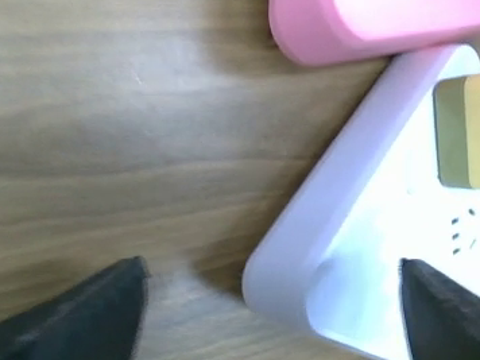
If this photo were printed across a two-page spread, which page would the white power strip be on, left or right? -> Right.
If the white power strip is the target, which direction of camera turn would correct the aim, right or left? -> Right.
